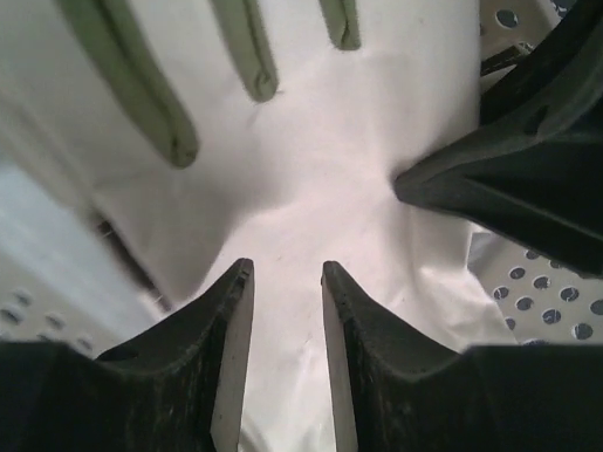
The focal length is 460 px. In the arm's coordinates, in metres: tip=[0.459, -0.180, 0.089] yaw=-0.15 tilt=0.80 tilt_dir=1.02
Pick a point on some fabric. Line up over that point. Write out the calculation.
Fabric: at (287, 185)
Where the gripper would land: (262, 252)
Error right in the picture ≈ 0.008 m
Error up in the picture ≈ 0.026 m
Picture right, in the arm's axes = (cos(yaw), sin(yaw)) = (cos(-0.15), sin(-0.15)) = (0.989, -0.149)
Picture up, in the arm's axes = (-sin(yaw), cos(yaw)) = (0.149, 0.989)
Move = error right · picture right + error up · picture up = 0.008 · (0.989, -0.149) + 0.026 · (0.149, 0.989) = (0.012, 0.025) m
Goal = tip + move = (0.459, -0.180) + (0.012, 0.025) = (0.471, -0.155) m
Length of the move = √(0.012² + 0.025²) = 0.028 m
Lined up to begin with (within 0.02 m)? 0.028 ≥ 0.02, so no
